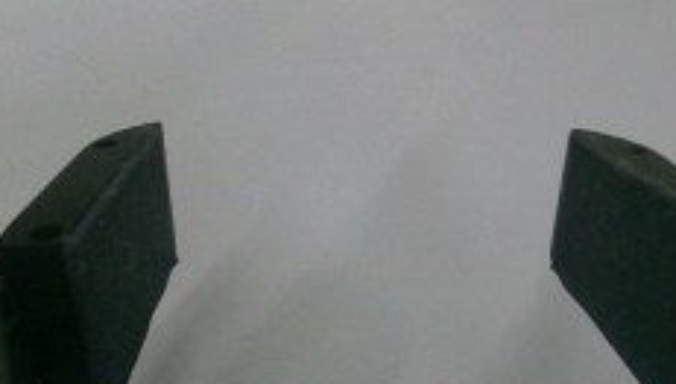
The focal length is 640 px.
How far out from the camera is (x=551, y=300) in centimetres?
13.5

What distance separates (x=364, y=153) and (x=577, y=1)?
0.275 feet

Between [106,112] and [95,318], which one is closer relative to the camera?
[95,318]

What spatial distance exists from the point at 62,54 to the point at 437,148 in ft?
0.31

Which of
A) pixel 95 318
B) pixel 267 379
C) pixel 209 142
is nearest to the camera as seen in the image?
pixel 95 318

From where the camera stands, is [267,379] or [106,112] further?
[106,112]

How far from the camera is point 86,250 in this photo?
7.3 centimetres

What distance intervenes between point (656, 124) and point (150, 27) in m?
0.13

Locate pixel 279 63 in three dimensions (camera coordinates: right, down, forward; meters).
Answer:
(-0.015, -0.032, 0.159)

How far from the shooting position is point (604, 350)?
0.13 metres

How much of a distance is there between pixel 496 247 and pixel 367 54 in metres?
0.06

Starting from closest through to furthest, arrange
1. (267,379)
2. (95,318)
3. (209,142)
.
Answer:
1. (95,318)
2. (267,379)
3. (209,142)

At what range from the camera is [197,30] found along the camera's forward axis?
0.527 ft

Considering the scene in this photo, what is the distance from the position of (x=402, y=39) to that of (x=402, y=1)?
14 millimetres

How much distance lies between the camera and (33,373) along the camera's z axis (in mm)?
75

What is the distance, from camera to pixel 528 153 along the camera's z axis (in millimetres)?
153

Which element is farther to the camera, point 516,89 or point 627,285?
point 516,89

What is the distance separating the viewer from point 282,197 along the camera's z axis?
0.458 feet

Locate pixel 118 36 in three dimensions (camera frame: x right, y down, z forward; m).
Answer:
(-0.055, -0.039, 0.157)

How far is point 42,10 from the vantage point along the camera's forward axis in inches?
6.24

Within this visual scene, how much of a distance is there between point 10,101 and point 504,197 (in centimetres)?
11.6

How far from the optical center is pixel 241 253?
0.13 meters

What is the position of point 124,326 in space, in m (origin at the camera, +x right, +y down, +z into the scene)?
(-0.029, 0.018, 0.084)
